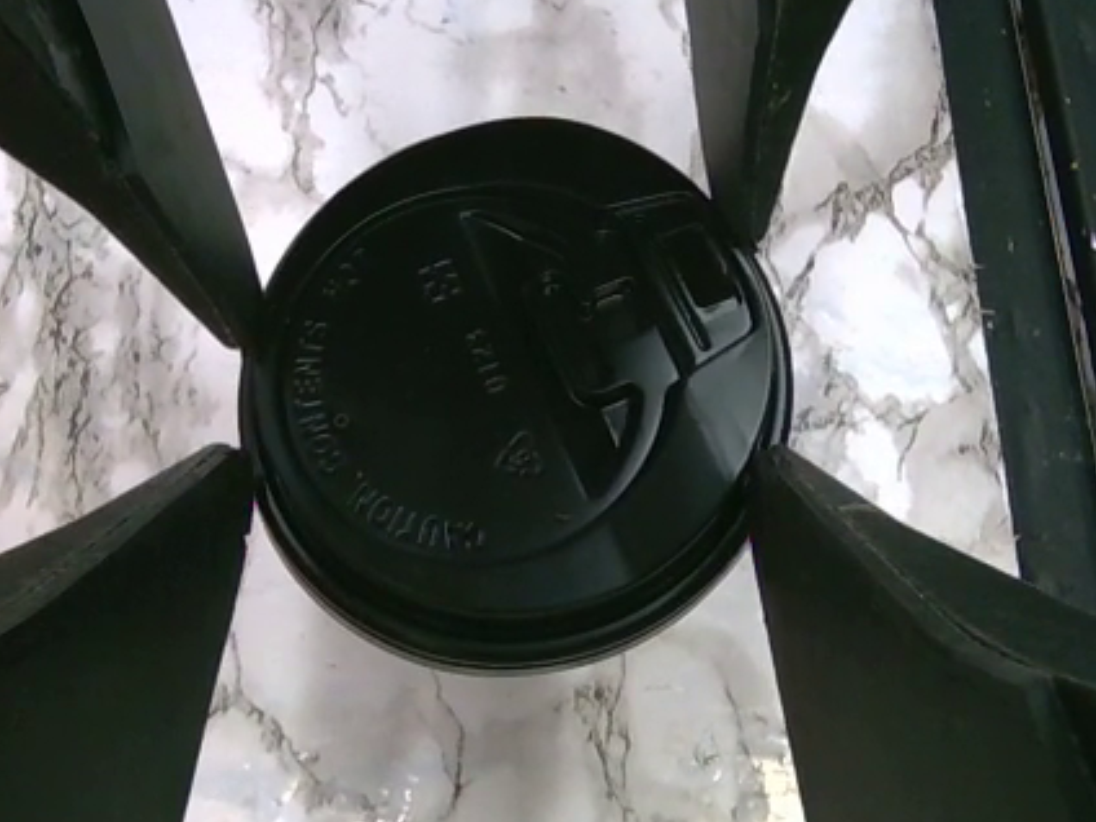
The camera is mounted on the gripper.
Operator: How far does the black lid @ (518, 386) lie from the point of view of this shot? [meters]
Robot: 0.151
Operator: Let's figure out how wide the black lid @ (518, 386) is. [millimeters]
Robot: 82
